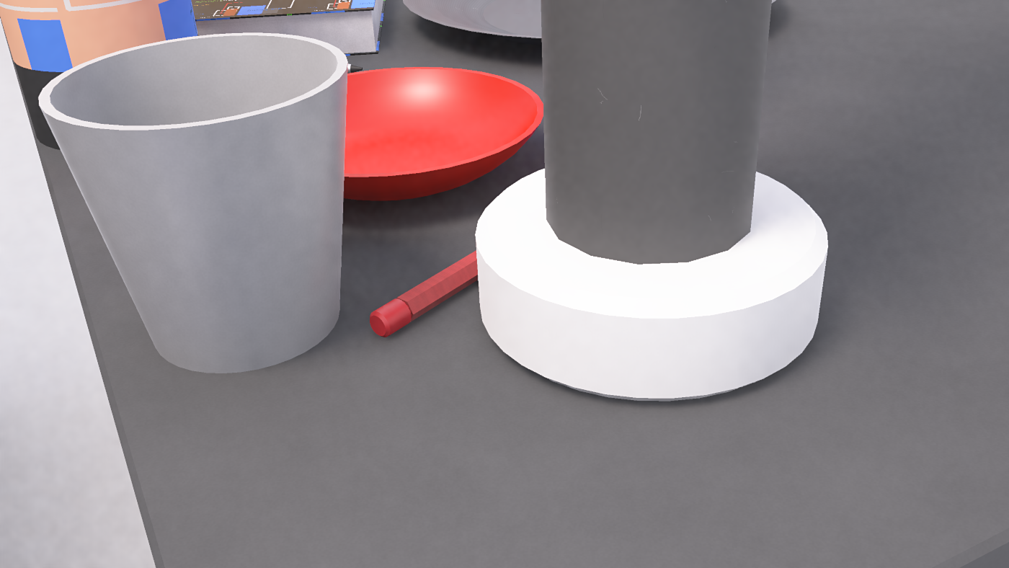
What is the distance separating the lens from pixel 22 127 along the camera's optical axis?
3.176 m

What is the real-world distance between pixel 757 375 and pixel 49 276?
90.93 inches

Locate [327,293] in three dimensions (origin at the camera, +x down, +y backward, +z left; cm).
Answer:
(0.3, -31.7, 5.7)

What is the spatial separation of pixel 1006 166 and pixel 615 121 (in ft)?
0.775

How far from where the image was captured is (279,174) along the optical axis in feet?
0.904

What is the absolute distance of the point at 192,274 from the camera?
0.933 ft

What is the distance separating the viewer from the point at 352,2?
59.8 cm

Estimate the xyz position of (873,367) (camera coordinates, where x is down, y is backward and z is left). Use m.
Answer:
(0.025, -0.297, -0.111)

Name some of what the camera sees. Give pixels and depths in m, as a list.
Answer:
- bowl (431,129): 0.471 m

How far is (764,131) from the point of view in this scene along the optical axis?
464mm

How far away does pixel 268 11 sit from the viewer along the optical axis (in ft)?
1.932

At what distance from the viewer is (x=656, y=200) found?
277 millimetres

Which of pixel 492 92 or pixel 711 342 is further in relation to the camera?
pixel 492 92

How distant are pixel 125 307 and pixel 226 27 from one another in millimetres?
288

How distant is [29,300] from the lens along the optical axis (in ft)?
7.225

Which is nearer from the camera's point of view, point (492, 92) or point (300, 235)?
point (300, 235)

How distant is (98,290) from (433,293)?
127 millimetres
